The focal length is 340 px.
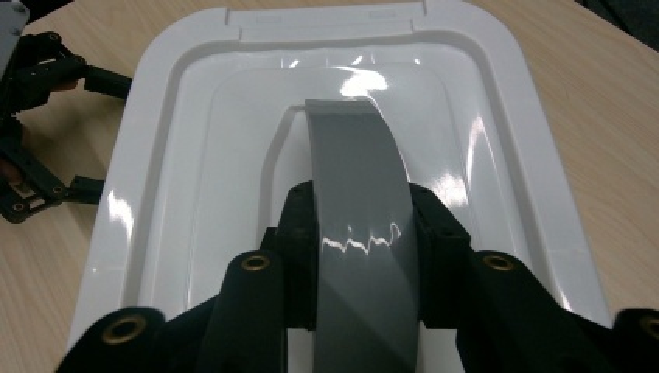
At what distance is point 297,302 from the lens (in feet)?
0.246

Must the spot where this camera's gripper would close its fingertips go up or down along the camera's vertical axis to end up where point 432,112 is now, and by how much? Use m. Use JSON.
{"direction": "up", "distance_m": 0.039}

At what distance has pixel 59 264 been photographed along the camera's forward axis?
25.1cm

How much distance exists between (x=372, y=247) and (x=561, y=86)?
312 mm

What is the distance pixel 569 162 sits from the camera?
268 mm

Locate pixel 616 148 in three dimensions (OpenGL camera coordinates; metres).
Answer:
(0.233, 0.031, -0.272)

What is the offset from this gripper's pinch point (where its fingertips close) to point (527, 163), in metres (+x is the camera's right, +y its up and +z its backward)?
(0.061, 0.014, -0.006)

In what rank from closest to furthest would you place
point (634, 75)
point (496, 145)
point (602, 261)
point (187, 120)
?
point (496, 145)
point (187, 120)
point (602, 261)
point (634, 75)

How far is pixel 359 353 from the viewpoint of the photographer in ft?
0.237

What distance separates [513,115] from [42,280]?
0.320 metres

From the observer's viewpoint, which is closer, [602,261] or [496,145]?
[496,145]

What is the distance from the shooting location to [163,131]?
0.153 m

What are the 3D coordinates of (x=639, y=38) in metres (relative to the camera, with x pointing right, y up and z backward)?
(1.002, 0.478, -1.087)

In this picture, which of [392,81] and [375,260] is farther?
[392,81]

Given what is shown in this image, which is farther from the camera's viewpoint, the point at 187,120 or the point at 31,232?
the point at 31,232

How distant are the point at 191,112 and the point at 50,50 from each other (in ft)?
0.624

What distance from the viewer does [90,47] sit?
330 millimetres

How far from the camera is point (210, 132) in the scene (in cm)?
15.7

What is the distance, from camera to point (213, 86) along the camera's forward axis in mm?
167

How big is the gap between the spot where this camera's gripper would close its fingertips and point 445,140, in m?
0.055

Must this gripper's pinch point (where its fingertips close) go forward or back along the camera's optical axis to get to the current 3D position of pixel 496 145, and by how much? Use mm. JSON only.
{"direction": "forward", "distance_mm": 20}

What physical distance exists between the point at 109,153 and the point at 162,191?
0.622ft

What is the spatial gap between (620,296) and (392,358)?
0.247m

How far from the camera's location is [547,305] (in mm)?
57

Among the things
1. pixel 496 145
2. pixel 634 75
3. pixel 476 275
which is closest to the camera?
pixel 476 275

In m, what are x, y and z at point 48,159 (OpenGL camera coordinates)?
(-0.238, 0.023, -0.285)

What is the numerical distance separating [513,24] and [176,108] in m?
0.322
